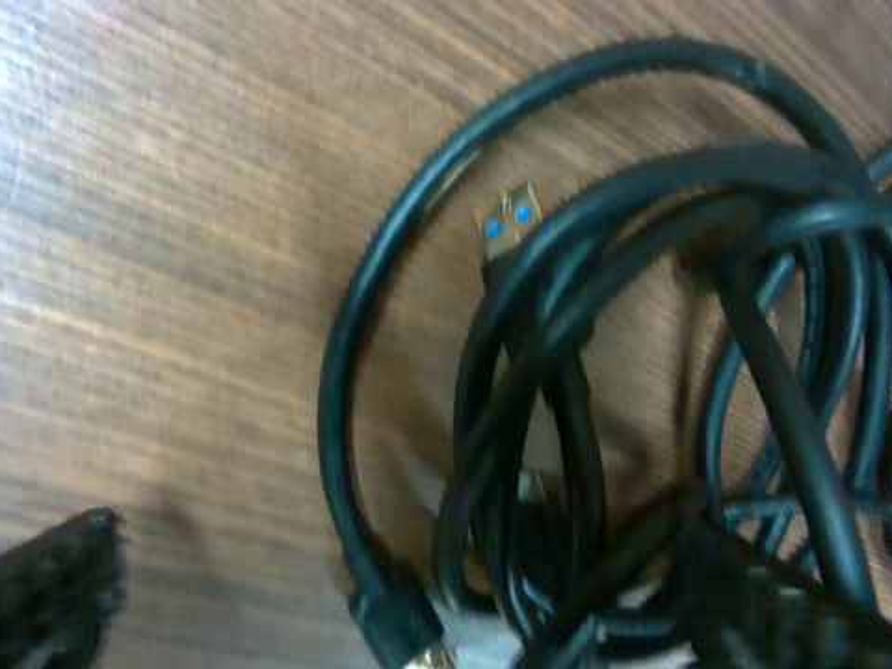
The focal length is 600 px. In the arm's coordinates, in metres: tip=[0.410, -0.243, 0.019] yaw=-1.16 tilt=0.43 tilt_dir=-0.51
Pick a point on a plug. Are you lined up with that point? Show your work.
Plug: at (394, 614)
Where the gripper would land: (361, 483)
Gap right in the picture ≈ 0.006 m
Gap up in the picture ≈ -0.029 m
Picture right, in the arm's axes = (cos(yaw), sin(yaw)) = (cos(-1.16), sin(-1.16)) = (0.399, -0.917)
Picture up, in the arm's axes = (-sin(yaw), cos(yaw)) = (0.917, 0.399)
Move = gap right × picture right + gap up × picture up = 0.006 × (0.399, -0.917) + (-0.029) × (0.917, 0.399) = (-0.024, -0.017) m
Goal = tip + move = (0.410, -0.243) + (-0.024, -0.017) = (0.386, -0.260) m
Distance to move = √((-0.024)² + (-0.017)²) = 0.029 m
Lined up (within 0.02 m)? 0.029 ≥ 0.02, so no
